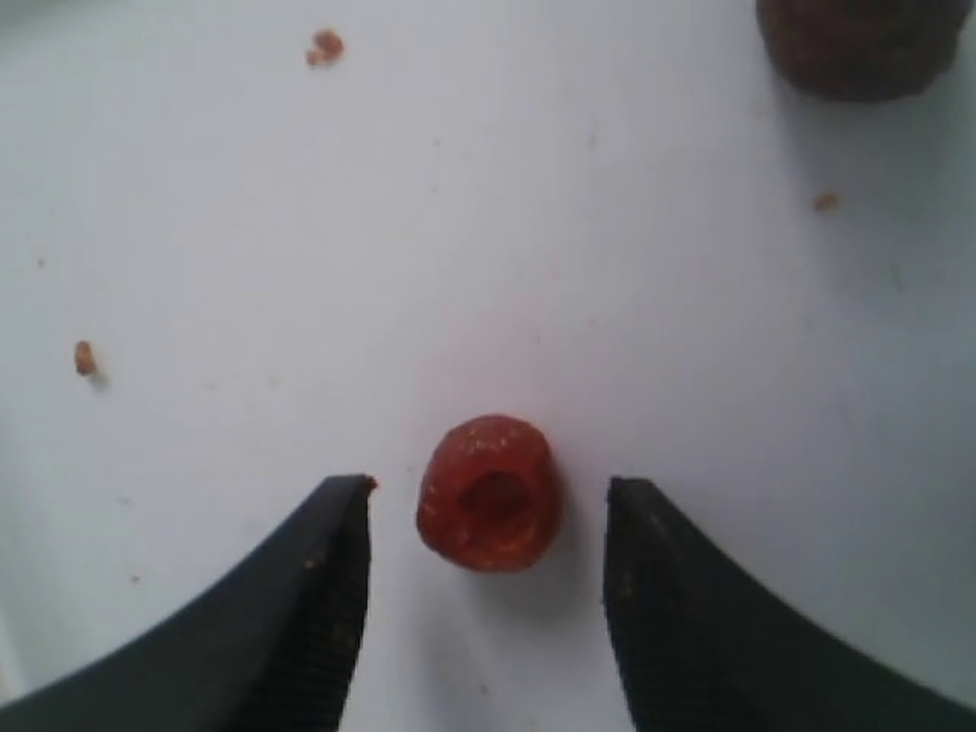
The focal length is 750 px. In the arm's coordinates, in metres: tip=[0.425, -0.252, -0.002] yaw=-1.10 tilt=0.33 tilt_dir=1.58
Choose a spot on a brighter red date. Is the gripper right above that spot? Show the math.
Brighter red date: pixel (490, 493)
Where the gripper would land: (497, 529)
Gap right in the image ≈ -0.002 m
Gap up in the image ≈ 0.005 m
Image right, in the arm's axes = (cos(yaw), sin(yaw)) = (cos(-1.10), sin(-1.10)) = (0.454, -0.891)
Image up, in the arm's axes = (-sin(yaw), cos(yaw)) = (0.891, 0.454)
Move = gap right × image right + gap up × image up = -0.002 × (0.454, -0.891) + 0.005 × (0.891, 0.454) = (0.004, 0.004) m
Target = tip + move = (0.425, -0.252) + (0.004, 0.004) = (0.429, -0.248) m
Length of the move = √(0.004² + 0.004²) = 0.006 m
Lined up (within 0.02 m)? 0.006 < 0.02, so yes
